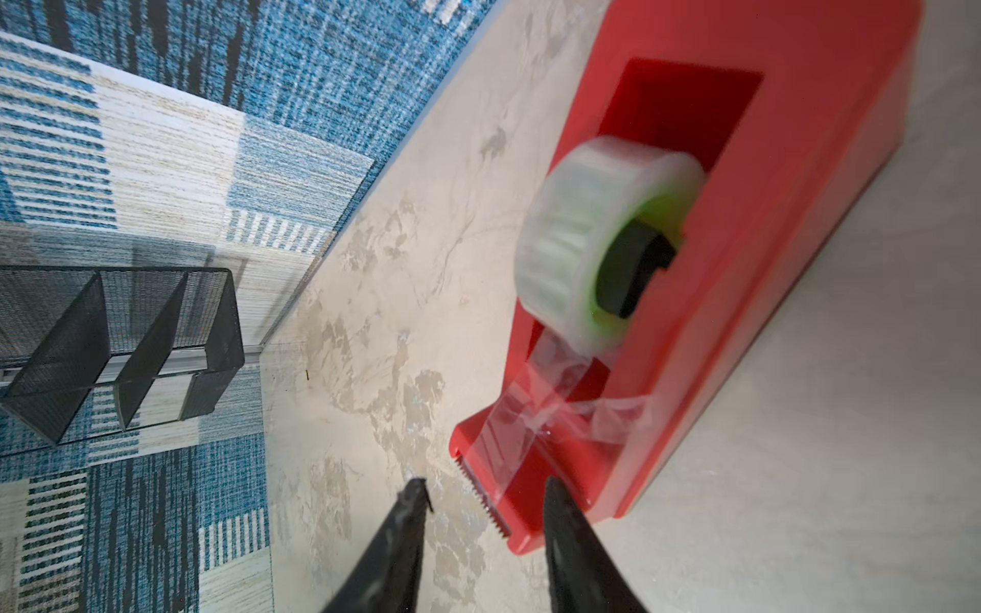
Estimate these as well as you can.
Looking at the photo, should the gripper move up or down to increase its distance from the tape roll seen at (x=618, y=184)?
1) down
2) up
1
As pictured, are the gripper fingers to the left or the right of the red tape dispenser seen at (x=686, y=228)?
1) left
2) right
1
with the gripper stationary, does the tape roll seen at (x=618, y=184) need to move left to line up with it?
1) Yes
2) No
1
